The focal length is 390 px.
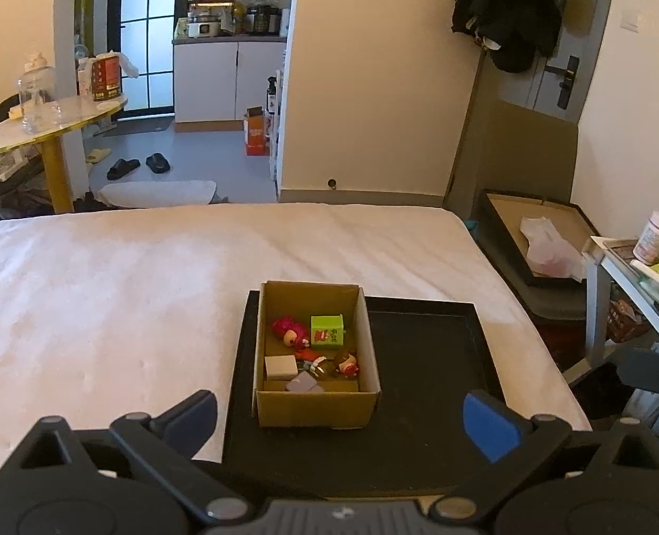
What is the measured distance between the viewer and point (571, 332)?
86.0 centimetres

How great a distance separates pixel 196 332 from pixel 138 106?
333.4 cm

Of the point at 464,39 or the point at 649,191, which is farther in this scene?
the point at 464,39

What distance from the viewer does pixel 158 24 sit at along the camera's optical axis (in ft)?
8.71

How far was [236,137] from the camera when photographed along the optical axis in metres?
2.78

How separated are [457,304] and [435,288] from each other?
0.331 ft

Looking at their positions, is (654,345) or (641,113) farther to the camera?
(641,113)

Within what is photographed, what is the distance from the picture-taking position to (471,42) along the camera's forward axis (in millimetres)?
1611

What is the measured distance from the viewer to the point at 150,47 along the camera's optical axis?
9.063 ft

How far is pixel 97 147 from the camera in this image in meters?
2.54

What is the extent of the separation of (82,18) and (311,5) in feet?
8.08

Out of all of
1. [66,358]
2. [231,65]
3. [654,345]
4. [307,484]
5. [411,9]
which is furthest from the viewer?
[231,65]

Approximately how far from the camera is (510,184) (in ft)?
3.60

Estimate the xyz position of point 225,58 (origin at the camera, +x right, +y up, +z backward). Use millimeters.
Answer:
(-783, 1584, -2560)

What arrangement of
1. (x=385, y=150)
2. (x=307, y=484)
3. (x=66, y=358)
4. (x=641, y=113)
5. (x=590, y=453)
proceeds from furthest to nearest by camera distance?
(x=385, y=150), (x=641, y=113), (x=66, y=358), (x=307, y=484), (x=590, y=453)

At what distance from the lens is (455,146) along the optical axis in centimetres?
197.8

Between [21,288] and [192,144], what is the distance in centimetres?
222.3

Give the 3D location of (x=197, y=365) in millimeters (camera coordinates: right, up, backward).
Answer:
(-206, -150, -567)

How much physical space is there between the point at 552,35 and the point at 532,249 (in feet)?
3.07

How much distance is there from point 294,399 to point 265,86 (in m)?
2.80

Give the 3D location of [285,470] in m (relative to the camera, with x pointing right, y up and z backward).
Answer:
(-0.059, -0.259, -0.450)

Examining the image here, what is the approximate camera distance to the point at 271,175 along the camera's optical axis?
2283mm
